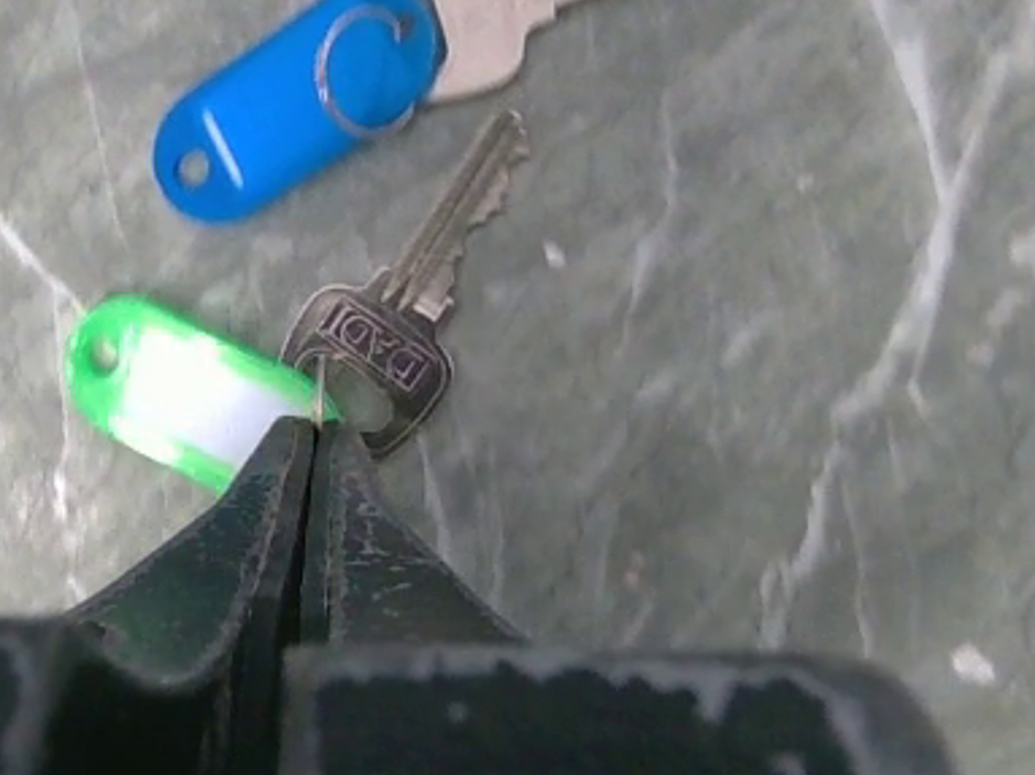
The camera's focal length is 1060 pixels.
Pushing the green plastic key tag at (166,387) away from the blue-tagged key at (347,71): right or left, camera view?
left
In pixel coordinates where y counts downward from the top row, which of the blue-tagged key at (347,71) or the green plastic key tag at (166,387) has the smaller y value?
the blue-tagged key
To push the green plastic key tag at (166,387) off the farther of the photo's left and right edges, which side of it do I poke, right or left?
left
